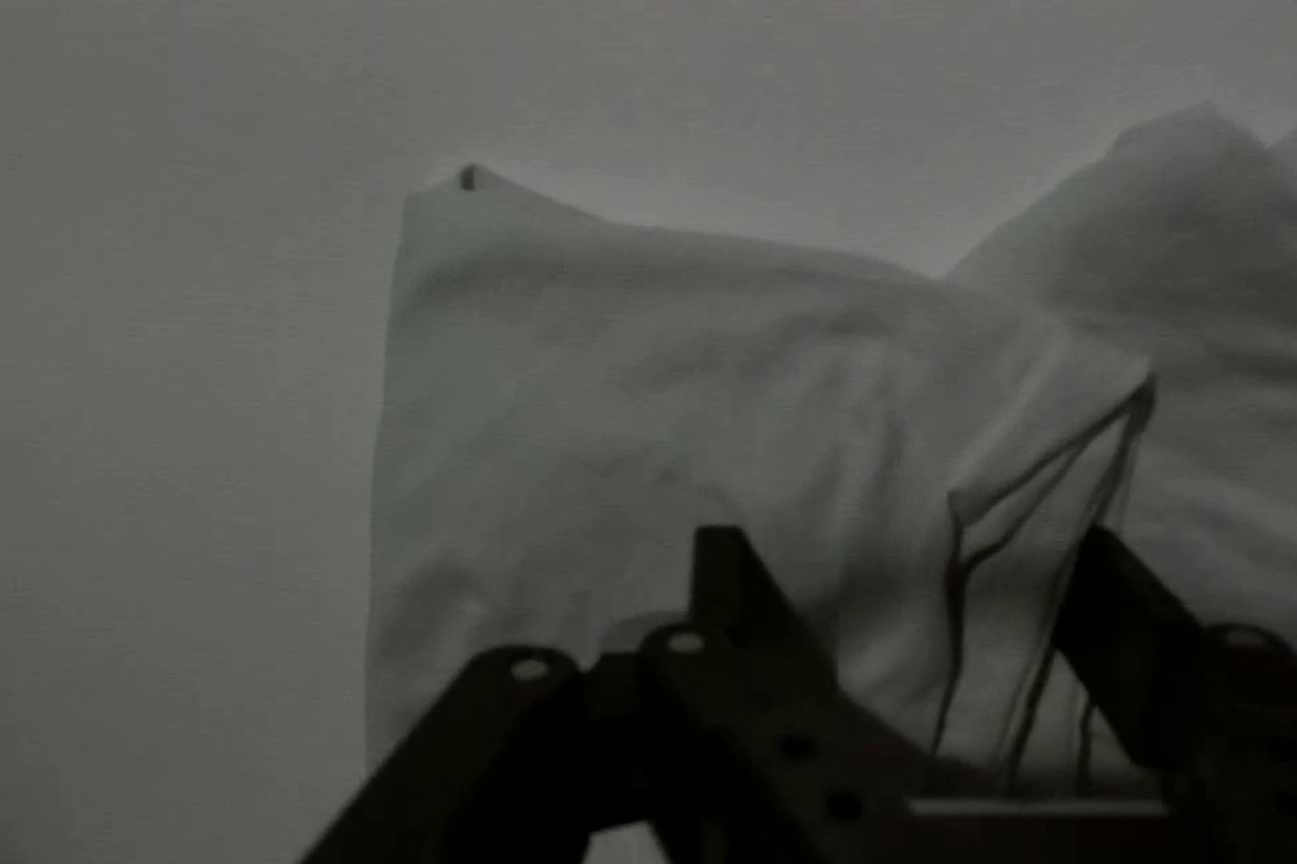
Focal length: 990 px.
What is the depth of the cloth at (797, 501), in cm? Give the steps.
Real size ≈ 14.3 cm
Opposite edges: (375, 459), (1083, 530)
Apparent size = sqrt((1083 - 375)^2 + (530 - 459)^2) = 712 px
Depth = focal length * real size / apparent size = 990 * 14.3 / 712 = 19.9 cm
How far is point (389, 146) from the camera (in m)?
0.20
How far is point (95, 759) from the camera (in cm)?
33.5
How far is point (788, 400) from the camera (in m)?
0.17
